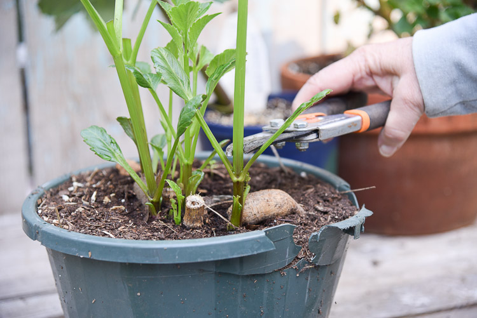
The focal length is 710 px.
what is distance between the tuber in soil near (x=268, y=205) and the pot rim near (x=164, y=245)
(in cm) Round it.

Roughly 11 centimeters

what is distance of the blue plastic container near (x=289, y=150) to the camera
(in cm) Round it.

Roughly 97 centimeters

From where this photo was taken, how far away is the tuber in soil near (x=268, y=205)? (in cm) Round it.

Roughly 62 centimeters

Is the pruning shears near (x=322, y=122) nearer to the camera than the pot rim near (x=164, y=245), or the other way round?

The pot rim

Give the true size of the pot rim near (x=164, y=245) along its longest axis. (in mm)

Roughly 249 millimeters

